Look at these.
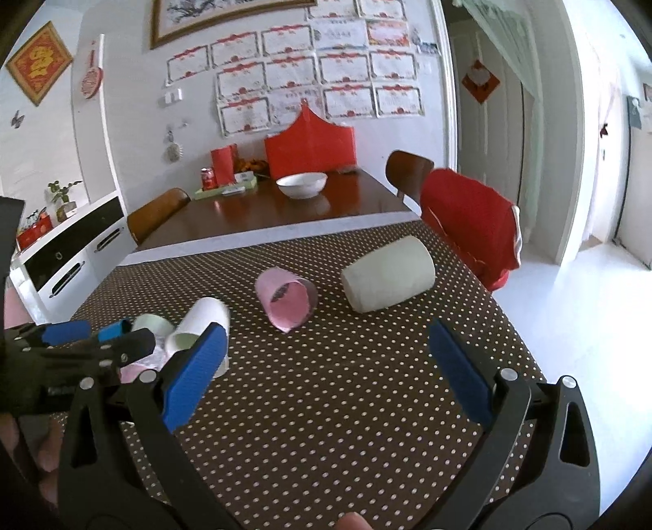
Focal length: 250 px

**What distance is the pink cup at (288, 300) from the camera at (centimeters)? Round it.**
31

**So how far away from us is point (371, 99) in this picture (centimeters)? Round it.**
115

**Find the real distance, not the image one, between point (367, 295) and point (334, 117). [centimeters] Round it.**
118

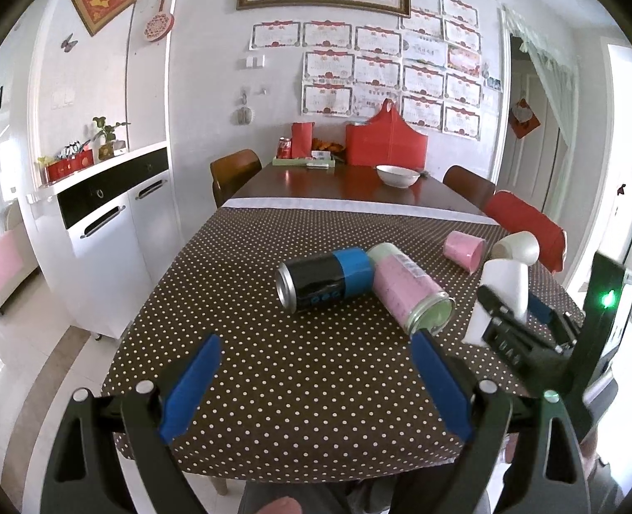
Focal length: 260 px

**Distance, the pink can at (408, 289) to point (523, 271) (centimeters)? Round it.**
13

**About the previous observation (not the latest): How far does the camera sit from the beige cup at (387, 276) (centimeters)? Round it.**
29

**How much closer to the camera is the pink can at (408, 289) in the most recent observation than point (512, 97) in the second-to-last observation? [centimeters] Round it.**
104

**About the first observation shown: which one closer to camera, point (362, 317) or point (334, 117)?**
point (362, 317)

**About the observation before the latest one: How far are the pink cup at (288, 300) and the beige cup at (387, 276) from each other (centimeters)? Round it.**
13

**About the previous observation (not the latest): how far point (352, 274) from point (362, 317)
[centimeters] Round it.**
6

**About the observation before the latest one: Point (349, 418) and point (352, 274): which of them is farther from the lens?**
point (352, 274)

